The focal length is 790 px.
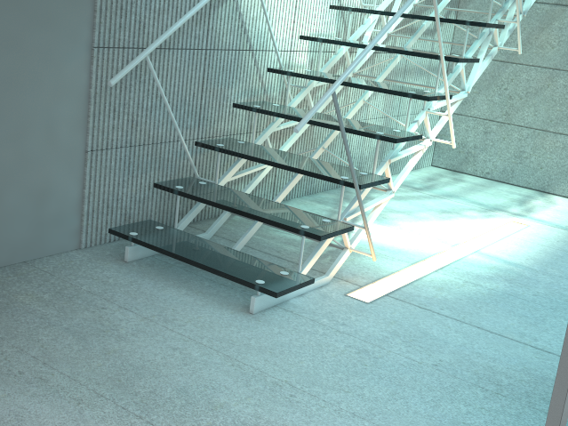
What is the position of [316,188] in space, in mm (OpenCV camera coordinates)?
(182, -144, 4529)

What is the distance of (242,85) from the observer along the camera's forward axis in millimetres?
3739

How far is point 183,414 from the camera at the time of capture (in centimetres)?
205

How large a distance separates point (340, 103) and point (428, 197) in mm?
807

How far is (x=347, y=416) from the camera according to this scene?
84.6 inches

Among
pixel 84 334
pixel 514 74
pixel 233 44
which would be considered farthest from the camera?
pixel 514 74

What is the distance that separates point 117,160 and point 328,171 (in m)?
0.86

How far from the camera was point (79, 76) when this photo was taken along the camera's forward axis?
2930mm

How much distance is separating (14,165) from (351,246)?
52.9 inches

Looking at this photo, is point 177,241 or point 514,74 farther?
point 514,74

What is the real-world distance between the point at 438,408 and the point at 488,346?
1.79 feet

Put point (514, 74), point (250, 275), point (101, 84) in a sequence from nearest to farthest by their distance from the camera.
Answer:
point (250, 275), point (101, 84), point (514, 74)

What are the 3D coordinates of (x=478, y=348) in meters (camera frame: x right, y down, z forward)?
(0.65, 0.45, 2.71)

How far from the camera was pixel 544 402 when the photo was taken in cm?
238

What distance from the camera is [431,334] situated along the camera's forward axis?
2.76 metres

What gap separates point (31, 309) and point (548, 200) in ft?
11.9

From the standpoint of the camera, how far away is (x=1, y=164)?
2.74m

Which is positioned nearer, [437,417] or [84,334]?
[437,417]

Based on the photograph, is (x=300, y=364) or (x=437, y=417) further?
(x=300, y=364)

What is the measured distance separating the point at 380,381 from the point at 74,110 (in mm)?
1513

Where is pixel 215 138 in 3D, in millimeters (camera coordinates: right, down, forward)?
(-321, -351, 3676)

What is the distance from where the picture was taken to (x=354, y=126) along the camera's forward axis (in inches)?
129

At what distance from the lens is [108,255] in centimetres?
312
